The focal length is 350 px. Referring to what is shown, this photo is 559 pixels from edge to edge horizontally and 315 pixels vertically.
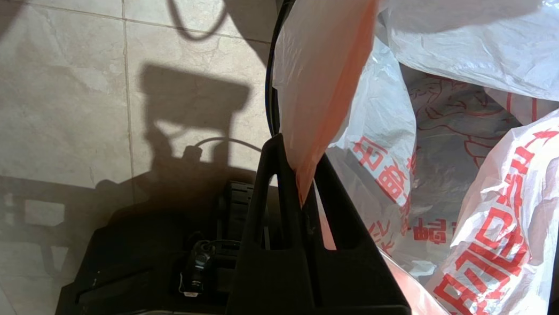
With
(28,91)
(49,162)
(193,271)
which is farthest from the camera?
(49,162)

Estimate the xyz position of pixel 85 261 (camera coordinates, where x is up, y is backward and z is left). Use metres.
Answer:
(-0.156, -0.500, 0.294)

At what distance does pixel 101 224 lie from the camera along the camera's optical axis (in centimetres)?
63.1

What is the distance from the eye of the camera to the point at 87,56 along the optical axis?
428mm

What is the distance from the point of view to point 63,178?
0.551 metres

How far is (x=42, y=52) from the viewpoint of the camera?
16.49 inches

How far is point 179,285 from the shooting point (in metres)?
0.403

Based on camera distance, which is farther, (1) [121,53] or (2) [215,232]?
(2) [215,232]

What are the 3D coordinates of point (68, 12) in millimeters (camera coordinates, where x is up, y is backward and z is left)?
(171, -393, 251)

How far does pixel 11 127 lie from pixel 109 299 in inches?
11.75

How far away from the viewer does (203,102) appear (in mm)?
485

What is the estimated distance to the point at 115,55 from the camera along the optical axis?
430 mm

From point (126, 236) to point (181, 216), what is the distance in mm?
103

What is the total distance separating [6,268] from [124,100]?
52.5cm

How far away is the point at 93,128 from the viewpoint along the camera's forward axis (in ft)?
1.628

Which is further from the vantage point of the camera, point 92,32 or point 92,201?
point 92,201

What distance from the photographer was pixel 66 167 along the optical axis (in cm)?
53.7

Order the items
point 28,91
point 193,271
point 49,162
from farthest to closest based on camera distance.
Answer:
1. point 49,162
2. point 28,91
3. point 193,271

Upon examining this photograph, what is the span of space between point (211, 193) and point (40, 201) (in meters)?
0.301

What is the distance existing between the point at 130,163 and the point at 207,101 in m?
0.176

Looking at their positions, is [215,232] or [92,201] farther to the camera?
[92,201]

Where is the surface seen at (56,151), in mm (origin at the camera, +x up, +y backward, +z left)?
(9, -516, 348)

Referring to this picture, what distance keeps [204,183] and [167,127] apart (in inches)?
4.95
